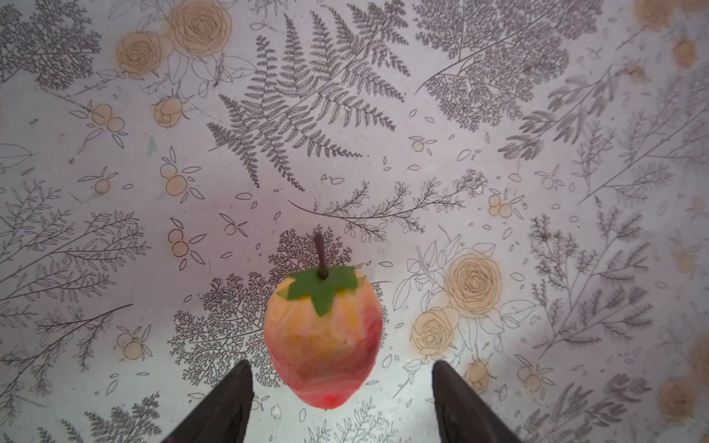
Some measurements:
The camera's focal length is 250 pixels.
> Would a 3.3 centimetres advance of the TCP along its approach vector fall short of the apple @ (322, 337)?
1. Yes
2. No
2.
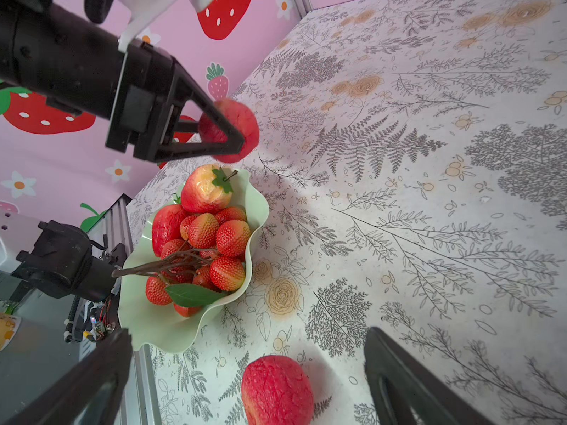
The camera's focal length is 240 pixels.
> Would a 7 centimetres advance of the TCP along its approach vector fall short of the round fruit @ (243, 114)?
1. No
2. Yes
2.
